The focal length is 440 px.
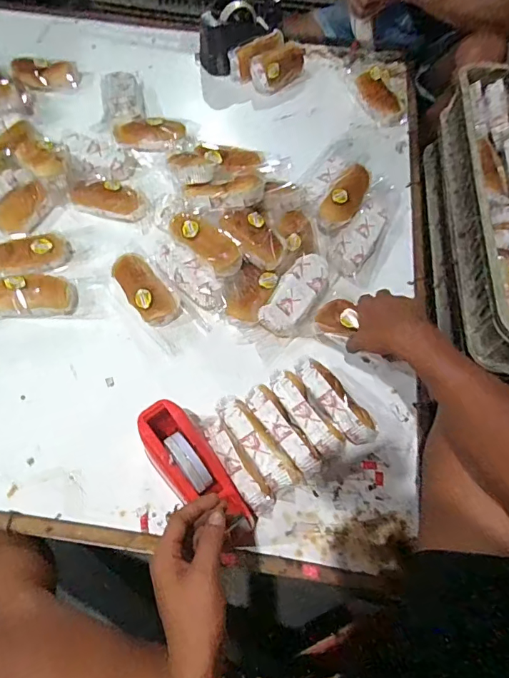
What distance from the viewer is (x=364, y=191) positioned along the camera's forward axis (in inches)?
32.89

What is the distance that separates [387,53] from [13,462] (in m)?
1.261

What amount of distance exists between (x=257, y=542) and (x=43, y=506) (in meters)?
0.310

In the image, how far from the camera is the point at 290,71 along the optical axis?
1.075 m

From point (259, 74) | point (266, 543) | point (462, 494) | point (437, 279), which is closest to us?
point (462, 494)

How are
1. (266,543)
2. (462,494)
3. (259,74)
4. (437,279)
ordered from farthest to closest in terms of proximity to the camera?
(259,74) → (437,279) → (266,543) → (462,494)

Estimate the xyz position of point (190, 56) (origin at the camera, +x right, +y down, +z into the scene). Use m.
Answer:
(-0.161, -0.700, 1.128)

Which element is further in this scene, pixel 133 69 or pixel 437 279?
pixel 133 69

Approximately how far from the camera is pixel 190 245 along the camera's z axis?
0.727m

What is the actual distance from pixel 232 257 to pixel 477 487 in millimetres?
462

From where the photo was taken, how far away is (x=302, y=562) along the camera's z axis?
587mm

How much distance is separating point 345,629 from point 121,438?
16.83 inches

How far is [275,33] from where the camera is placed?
1.094m

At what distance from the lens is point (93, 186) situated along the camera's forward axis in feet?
2.739

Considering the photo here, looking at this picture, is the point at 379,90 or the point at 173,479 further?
the point at 379,90

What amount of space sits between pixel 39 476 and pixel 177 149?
69.1 cm

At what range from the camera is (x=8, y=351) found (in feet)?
2.334

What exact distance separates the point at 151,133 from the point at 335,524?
2.728ft

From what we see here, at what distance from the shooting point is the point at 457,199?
0.814m

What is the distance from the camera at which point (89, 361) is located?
707 millimetres

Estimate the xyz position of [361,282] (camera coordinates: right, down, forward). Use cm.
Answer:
(18.8, -9.7, 79.0)

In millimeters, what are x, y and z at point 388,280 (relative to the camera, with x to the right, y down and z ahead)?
(241, -105, 811)

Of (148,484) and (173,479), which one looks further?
(148,484)
